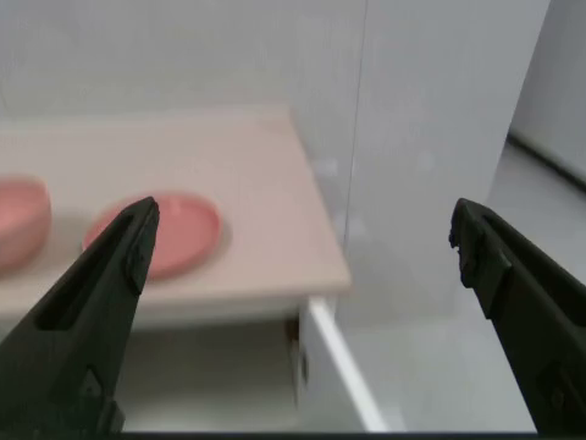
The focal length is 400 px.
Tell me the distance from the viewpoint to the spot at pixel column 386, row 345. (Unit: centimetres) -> 124.3
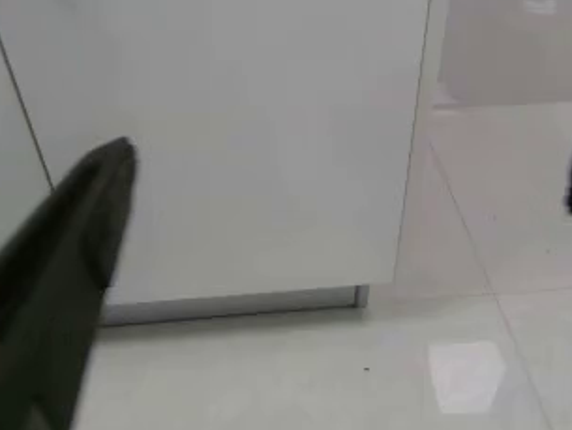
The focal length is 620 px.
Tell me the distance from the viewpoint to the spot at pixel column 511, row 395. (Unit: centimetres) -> 76.1
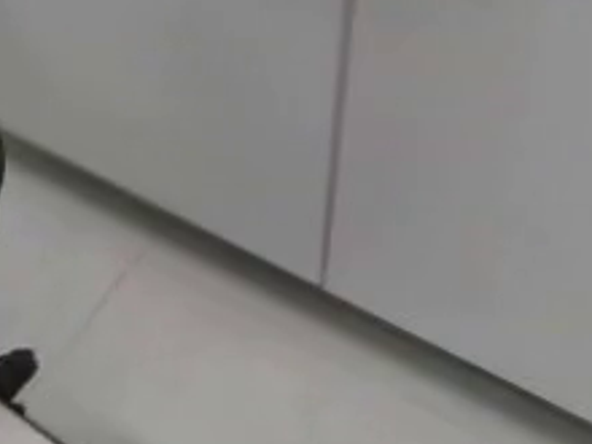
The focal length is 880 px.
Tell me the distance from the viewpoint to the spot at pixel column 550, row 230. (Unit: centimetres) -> 57.6
